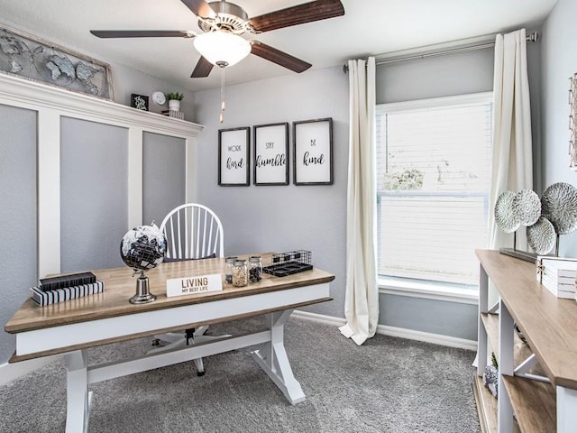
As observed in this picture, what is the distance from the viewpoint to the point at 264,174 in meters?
3.42

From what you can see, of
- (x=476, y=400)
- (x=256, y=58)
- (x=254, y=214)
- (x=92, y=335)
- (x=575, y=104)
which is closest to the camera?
(x=92, y=335)

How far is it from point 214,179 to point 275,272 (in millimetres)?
2151

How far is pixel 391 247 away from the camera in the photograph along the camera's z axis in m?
2.95

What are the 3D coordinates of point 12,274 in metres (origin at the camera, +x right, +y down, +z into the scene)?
(-1.90, 0.40, 2.28)

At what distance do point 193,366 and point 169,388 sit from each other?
28cm

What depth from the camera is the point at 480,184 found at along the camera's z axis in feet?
8.53

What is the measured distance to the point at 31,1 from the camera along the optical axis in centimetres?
206

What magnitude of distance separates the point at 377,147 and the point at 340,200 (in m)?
0.57

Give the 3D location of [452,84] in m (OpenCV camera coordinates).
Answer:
(1.29, -1.04, 2.62)

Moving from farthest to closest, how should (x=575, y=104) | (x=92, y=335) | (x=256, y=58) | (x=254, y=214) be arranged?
(x=254, y=214), (x=256, y=58), (x=575, y=104), (x=92, y=335)

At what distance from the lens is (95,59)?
2814mm

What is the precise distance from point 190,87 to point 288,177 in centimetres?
156

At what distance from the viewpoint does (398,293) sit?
2871 mm

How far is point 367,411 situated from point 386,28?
248 cm

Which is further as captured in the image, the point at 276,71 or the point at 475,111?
the point at 276,71

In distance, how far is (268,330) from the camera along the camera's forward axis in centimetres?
212

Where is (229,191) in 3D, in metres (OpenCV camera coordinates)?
(-0.65, -0.27, 3.65)

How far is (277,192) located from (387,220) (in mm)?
1111

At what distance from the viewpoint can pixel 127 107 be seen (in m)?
2.91

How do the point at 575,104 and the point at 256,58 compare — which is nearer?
the point at 575,104

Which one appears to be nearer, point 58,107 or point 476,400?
point 476,400

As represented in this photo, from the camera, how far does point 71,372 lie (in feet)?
4.94
